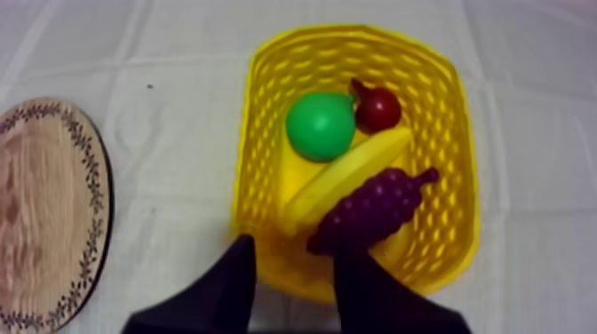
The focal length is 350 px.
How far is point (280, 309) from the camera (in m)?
0.305
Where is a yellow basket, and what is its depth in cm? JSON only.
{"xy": [449, 169], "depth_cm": 28.2}
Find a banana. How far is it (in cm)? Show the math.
Position in the image: (347, 182)
Edges: (284, 225), (405, 128)
Apparent size = √((405 - 284)² + (225 - 128)²) = 155 px
Actual size ≈ 14.2 cm
Depth = focal length × actual size / apparent size = 350 × 14.2 / 155 = 32.1 cm
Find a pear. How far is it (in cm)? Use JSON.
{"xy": [321, 125], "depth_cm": 30.2}
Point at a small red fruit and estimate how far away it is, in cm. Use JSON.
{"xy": [377, 107], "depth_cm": 32.4}
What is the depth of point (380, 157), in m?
0.314
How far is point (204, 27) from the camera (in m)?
0.399
